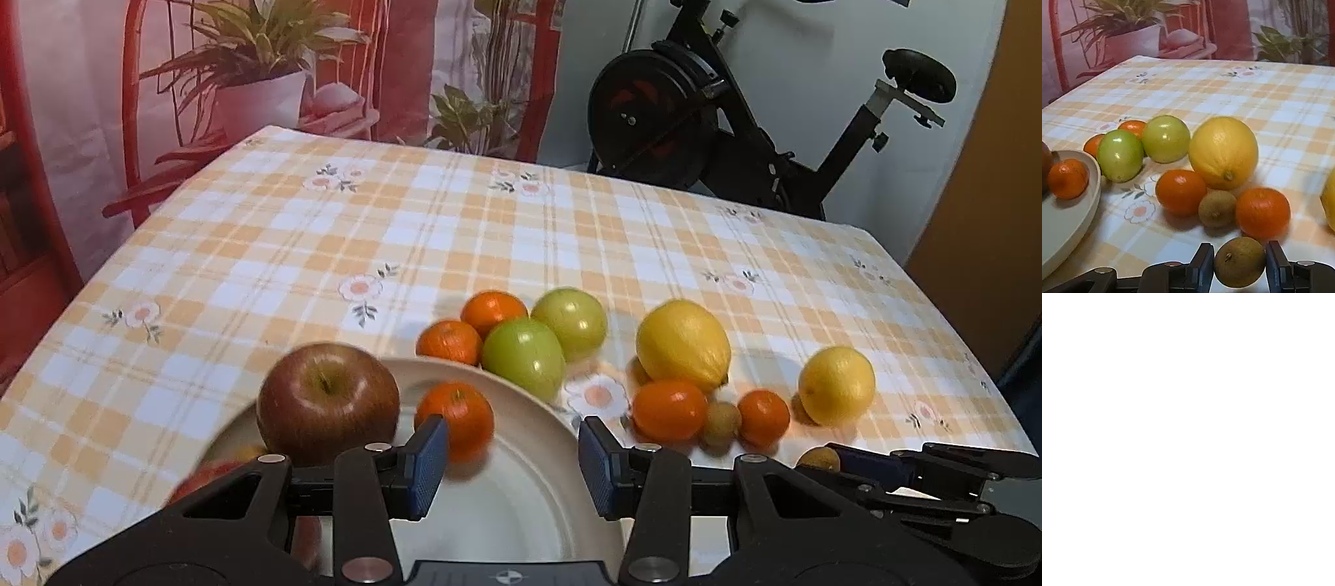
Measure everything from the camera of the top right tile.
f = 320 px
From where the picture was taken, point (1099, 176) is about twenty-six centimetres away.
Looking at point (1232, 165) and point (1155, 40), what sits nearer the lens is point (1232, 165).
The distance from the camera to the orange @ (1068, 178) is twenty-eight centimetres.
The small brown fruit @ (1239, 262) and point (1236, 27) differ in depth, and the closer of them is the small brown fruit @ (1239, 262).
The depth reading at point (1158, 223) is twenty-four centimetres.
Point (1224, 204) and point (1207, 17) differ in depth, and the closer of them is point (1224, 204).
